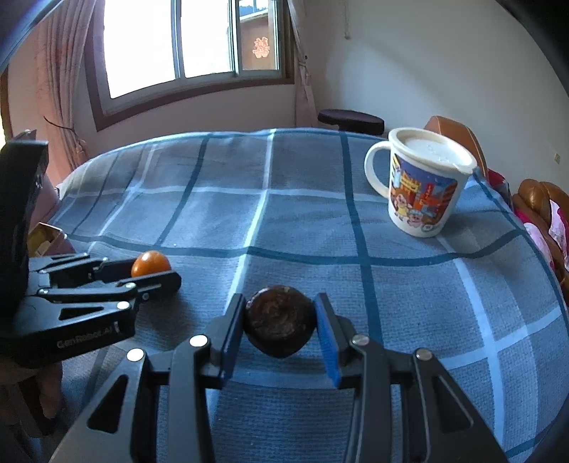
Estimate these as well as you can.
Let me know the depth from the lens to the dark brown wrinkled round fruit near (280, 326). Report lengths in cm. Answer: Roughly 10.3cm.
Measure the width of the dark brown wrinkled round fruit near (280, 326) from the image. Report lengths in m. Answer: The dark brown wrinkled round fruit near (280, 326): about 0.037m.
